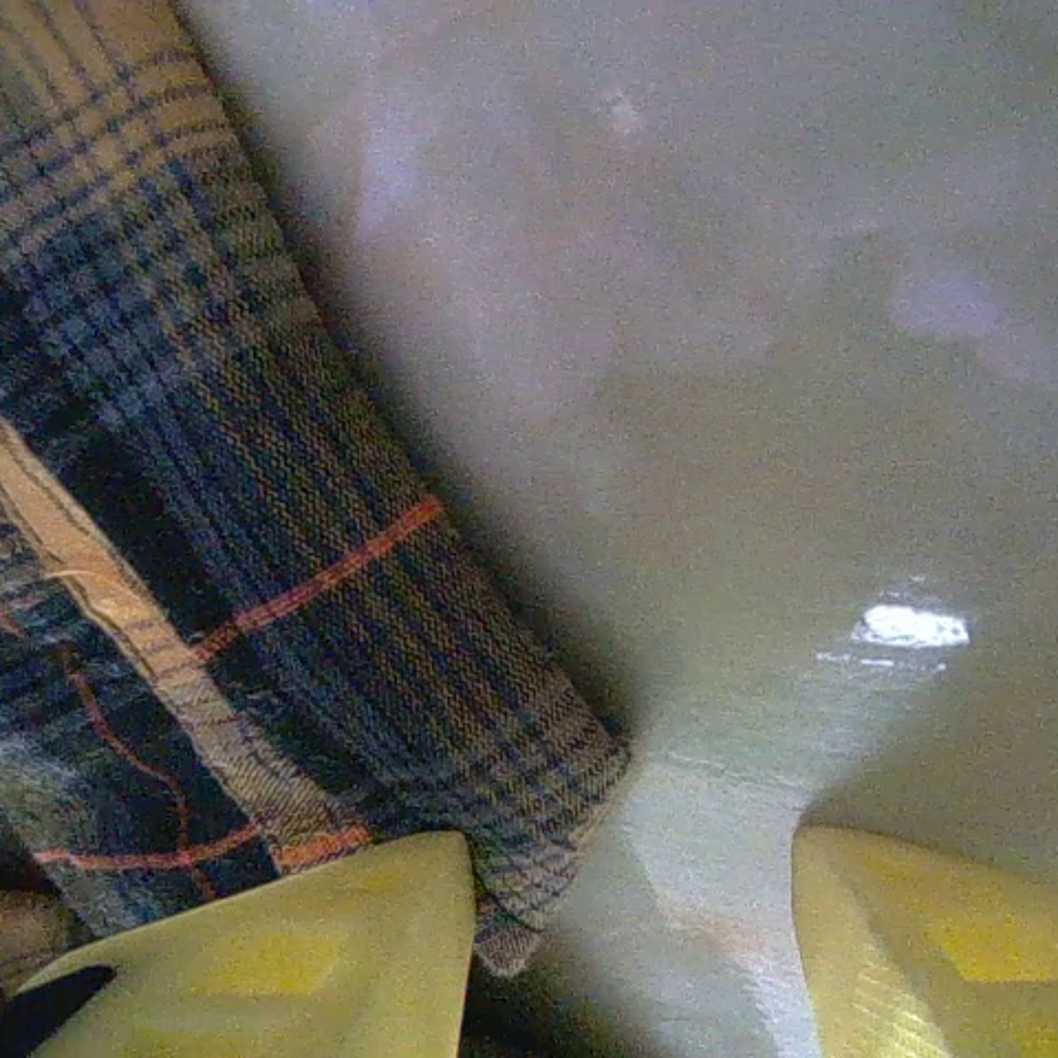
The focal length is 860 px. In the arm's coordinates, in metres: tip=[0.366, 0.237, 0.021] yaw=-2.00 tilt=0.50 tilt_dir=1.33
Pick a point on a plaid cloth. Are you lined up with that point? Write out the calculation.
Plaid cloth: at (214, 655)
Where the gripper would land: (665, 820)
Offset right in the picture ≈ -0.041 m
Offset up in the picture ≈ 0.024 m
Picture right, in the arm's axes = (cos(yaw), sin(yaw)) = (cos(-2.00), sin(-2.00)) = (-0.416, -0.909)
Picture up, in the arm's axes = (-sin(yaw), cos(yaw)) = (0.909, -0.416)
Move = offset right × picture right + offset up × picture up = -0.041 × (-0.416, -0.909) + 0.024 × (0.909, -0.416) = (0.039, 0.027) m
Goal = tip + move = (0.366, 0.237) + (0.039, 0.027) = (0.405, 0.264) m
Length of the move = √(0.039² + 0.027²) = 0.047 m
Lined up (within 0.02 m)? 0.047 ≥ 0.02, so no
